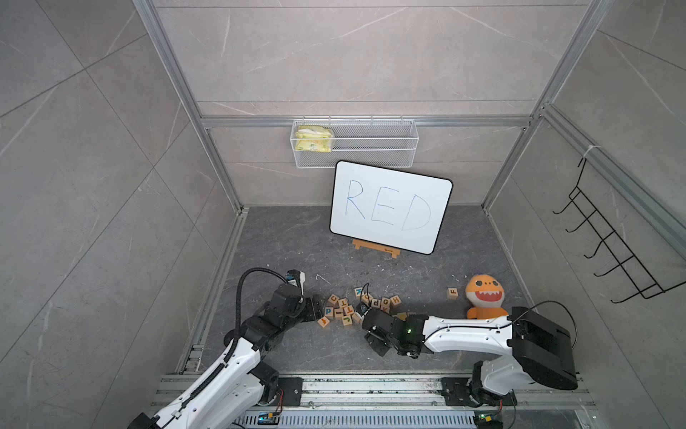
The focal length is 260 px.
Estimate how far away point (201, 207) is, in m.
1.00
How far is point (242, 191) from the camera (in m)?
1.20
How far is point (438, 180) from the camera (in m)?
0.89
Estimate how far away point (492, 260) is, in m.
1.05
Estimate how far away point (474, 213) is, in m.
1.22
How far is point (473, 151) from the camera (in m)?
1.05
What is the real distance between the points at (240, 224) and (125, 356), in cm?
63.8
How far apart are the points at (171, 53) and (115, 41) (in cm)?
17.4
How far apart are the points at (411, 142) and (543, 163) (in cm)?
47.3
